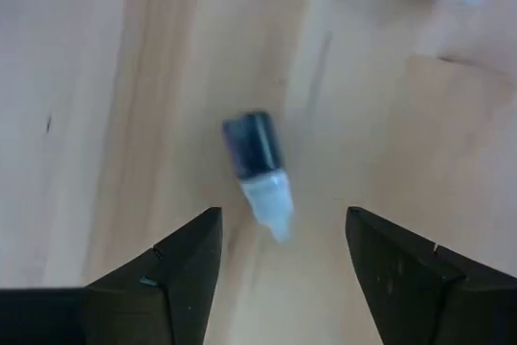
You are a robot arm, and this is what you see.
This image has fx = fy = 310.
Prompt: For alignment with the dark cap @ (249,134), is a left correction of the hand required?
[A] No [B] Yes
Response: B

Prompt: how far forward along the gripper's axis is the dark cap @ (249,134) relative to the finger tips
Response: 1.4 centimeters

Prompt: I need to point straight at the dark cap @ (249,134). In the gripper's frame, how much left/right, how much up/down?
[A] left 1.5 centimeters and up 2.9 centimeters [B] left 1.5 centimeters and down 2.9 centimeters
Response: A

